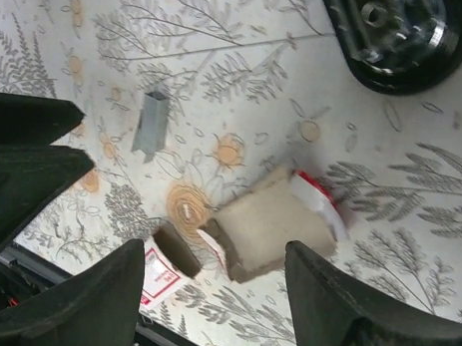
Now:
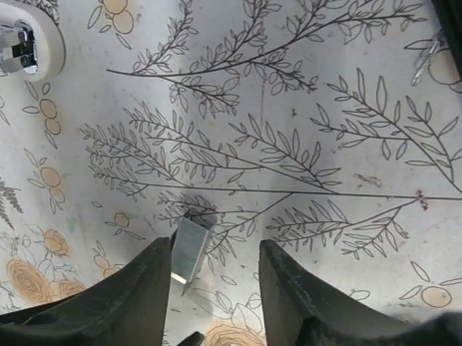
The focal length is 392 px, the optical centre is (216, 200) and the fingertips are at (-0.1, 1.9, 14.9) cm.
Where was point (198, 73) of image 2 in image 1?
out of view
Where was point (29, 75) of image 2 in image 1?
out of view
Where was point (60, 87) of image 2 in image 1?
out of view
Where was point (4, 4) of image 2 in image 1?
out of view
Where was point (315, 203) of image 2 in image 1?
[229, 56]
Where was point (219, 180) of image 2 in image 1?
[171, 47]
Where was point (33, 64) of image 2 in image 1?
out of view
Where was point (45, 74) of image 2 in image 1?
out of view
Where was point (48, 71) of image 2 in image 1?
out of view
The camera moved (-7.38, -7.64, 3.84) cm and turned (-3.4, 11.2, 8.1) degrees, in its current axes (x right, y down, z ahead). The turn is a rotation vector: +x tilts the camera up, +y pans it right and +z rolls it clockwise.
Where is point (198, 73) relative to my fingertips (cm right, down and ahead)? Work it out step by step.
Match in image 1: out of view, so can't triangulate
Depth ≈ 13.1 cm
Right of the camera = (x − centre x) × depth ÷ focal length = (198 − 216) × 13.1 ÷ 392 = -0.6 cm
Down from the camera = (y − centre y) × depth ÷ focal length = (73 − 200) × 13.1 ÷ 392 = -4.2 cm
From the fingertips = (right, down, depth) − fingertips = (-0.6, -4.2, 13.1) − (-0.1, 1.9, 14.9) = (-0.5, -6.1, -1.8) cm
Is that point where the fingertips would close? no
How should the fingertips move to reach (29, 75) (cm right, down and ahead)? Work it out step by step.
Match in image 1: out of view, so can't triangulate
Depth ≈ 15.3 cm
Right of the camera ≈ -7.4 cm
Down from the camera ≈ -5.0 cm
From the fingertips = (right, down, depth) − fingertips = (-7.4, -5.0, 15.3) − (-0.1, 1.9, 14.9) = (-7.3, -6.9, 0.4) cm
Is that point where the fingertips would close? no
